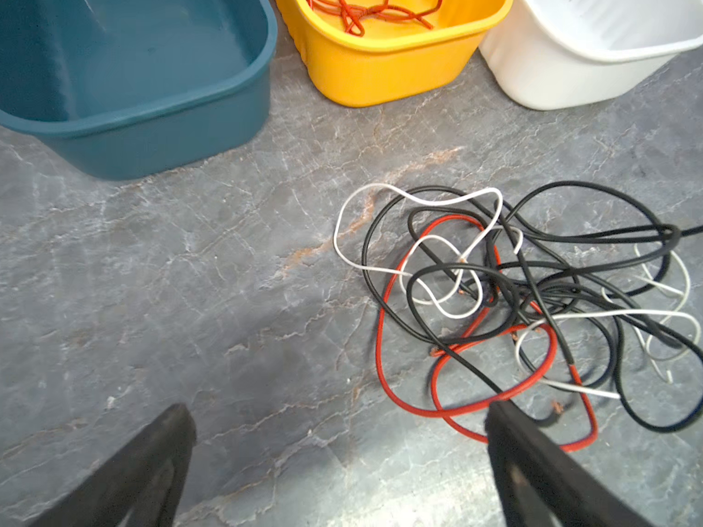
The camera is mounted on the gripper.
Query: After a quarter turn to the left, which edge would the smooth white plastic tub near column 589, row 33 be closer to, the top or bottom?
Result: top
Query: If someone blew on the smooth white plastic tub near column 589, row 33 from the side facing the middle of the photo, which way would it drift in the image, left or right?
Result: right
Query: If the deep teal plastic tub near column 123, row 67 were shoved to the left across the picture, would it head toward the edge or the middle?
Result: the edge
